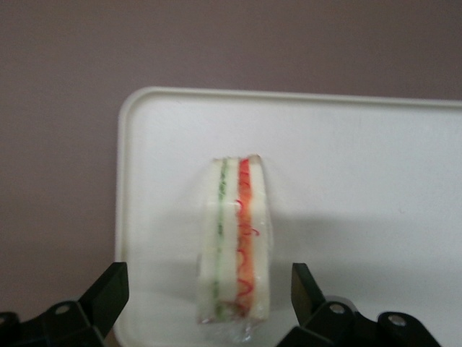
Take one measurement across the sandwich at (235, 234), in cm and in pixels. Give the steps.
Physical size: about 14.0 cm
Endpoints: (233, 321), (237, 157)
Apparent size = sqrt((237 - 233)^2 + (321 - 157)^2) = 164 px
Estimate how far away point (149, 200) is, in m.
0.276
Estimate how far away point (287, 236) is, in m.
0.275
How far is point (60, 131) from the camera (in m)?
0.278
